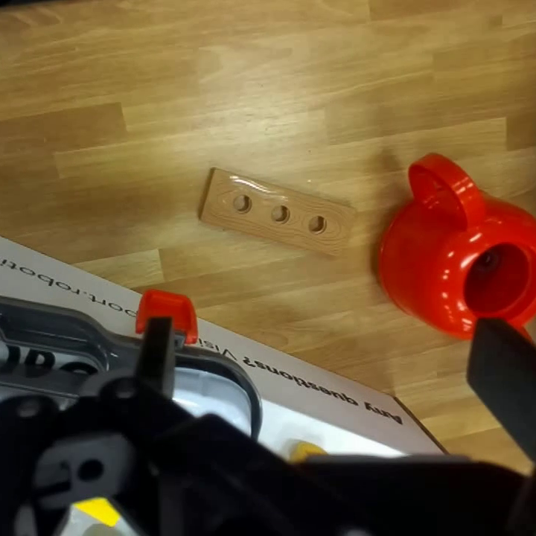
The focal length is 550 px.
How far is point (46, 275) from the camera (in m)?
0.356
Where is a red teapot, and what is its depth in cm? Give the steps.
Pixel: (445, 260)
Endpoints: (420, 319), (501, 200)
Size in the image = sqrt((501 - 420)^2 + (319 - 200)^2) = 144 px
Physical size ≈ 9.9 cm
Distance = focal length * physical size / size in the image = 550 * 9.9 / 144 = 37.8 cm
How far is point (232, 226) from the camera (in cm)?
40.8
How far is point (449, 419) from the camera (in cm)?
49.5
